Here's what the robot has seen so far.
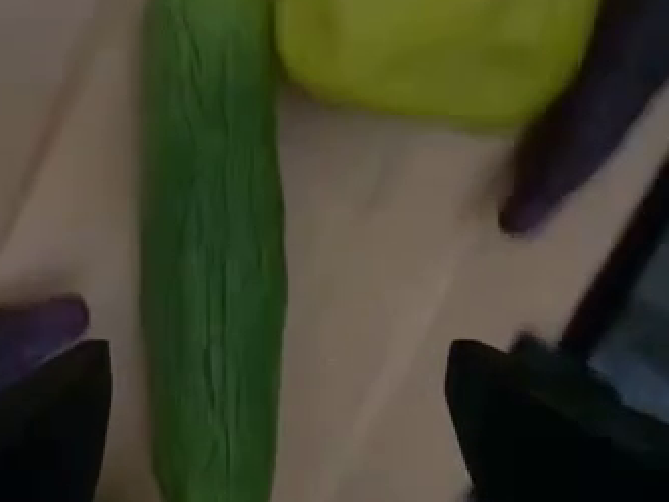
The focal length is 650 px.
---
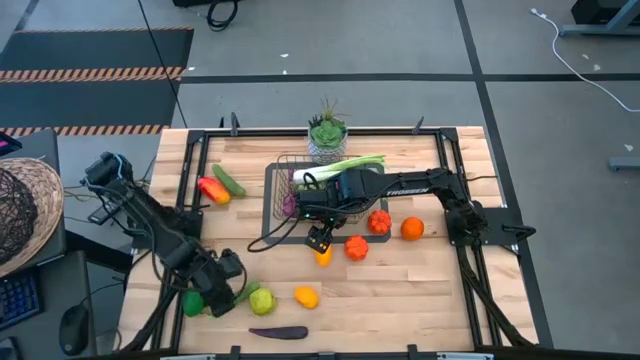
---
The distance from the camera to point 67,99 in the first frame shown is 6.6 inches.
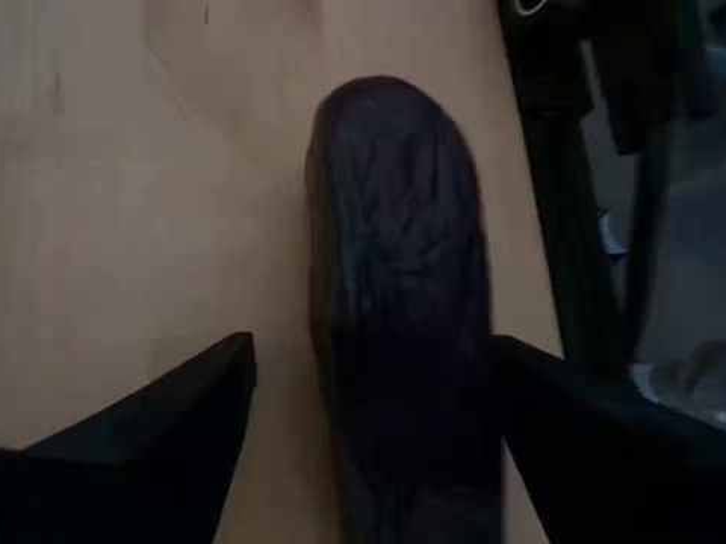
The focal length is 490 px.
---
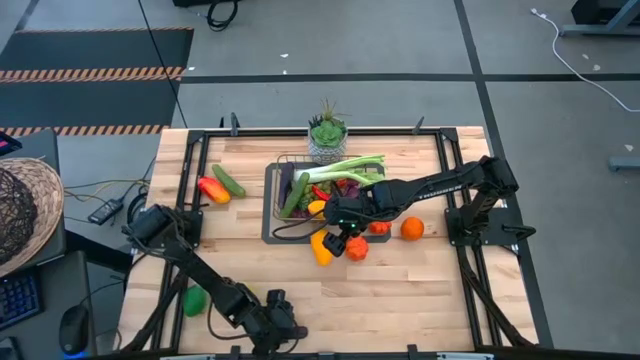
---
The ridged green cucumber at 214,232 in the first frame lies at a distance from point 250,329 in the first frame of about 1.1 inches.
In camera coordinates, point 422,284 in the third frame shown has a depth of 3.7 inches.
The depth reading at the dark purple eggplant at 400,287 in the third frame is 3.6 inches.
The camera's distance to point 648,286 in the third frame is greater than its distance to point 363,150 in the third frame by 1.8 inches.
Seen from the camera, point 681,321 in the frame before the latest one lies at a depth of 5.7 inches.
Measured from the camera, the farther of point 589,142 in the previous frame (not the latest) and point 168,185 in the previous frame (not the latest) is point 589,142 in the previous frame (not the latest).
